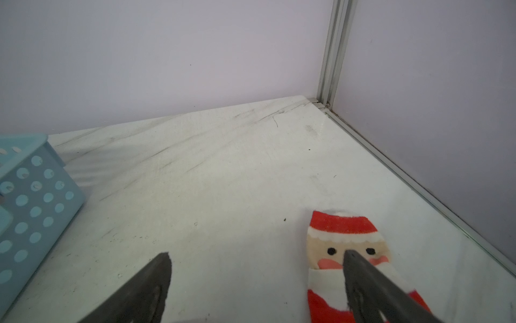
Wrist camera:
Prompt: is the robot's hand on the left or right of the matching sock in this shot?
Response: Left.

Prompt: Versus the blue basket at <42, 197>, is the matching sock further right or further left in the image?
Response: Right.

